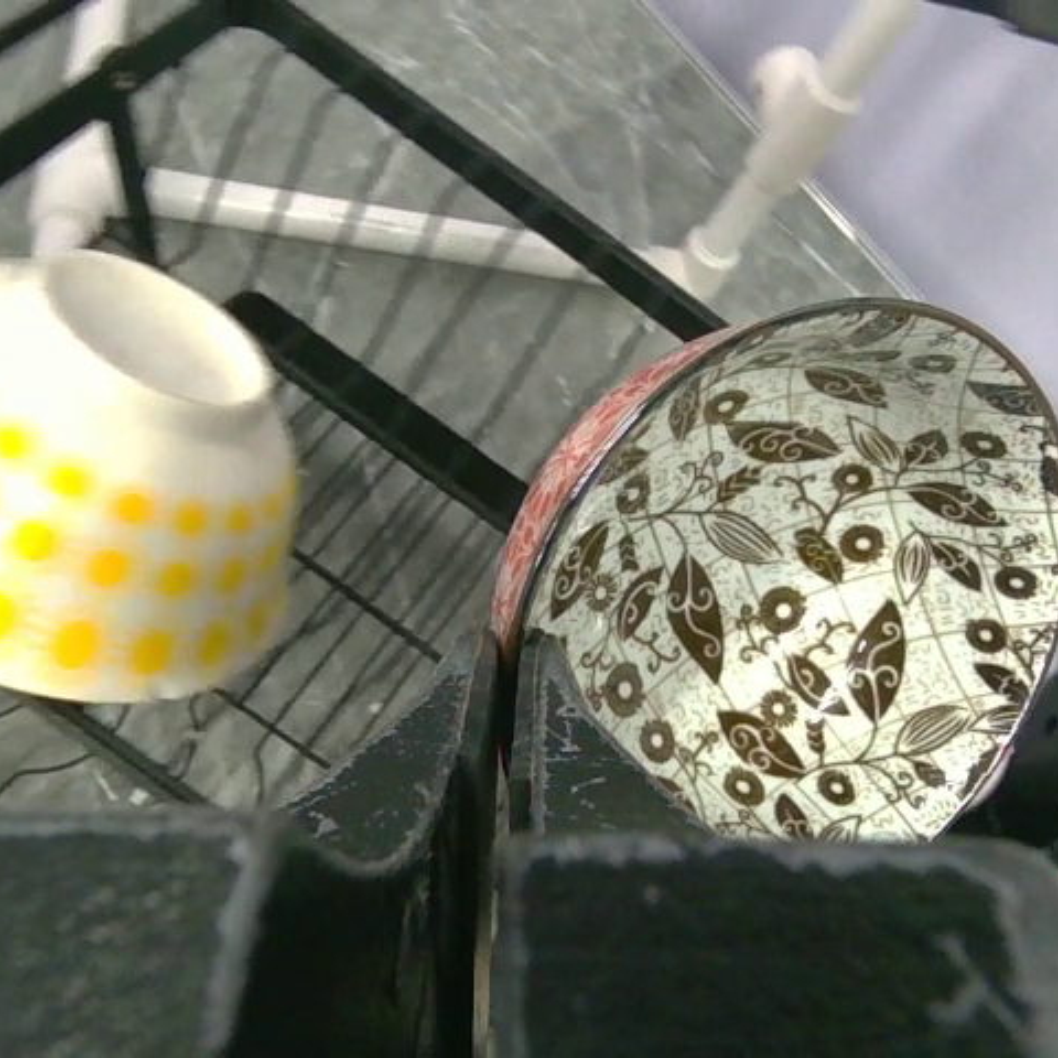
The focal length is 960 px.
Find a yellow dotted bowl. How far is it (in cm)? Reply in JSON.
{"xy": [12, 461], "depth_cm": 17.6}
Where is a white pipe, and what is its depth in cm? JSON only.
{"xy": [76, 177], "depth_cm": 49.0}
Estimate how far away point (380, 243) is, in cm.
54.9
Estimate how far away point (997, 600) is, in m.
0.191
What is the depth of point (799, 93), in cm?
48.2
